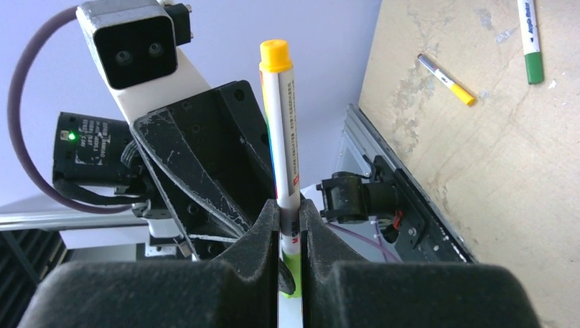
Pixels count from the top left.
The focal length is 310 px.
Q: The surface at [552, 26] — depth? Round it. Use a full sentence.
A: The surface at [552, 26] has a depth from the camera of 12 in.
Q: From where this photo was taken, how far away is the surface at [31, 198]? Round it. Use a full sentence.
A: From the lens, the surface at [31, 198] is about 30 in away.
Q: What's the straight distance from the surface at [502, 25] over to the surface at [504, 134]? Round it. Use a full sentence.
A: In the real scene, the surface at [502, 25] and the surface at [504, 134] are separated by 5 in, point to point.
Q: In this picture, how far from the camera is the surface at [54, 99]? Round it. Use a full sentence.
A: From where the picture was taken, the surface at [54, 99] is about 25 in away.
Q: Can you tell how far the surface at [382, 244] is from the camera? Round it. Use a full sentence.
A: The surface at [382, 244] has a depth from the camera of 26 in.
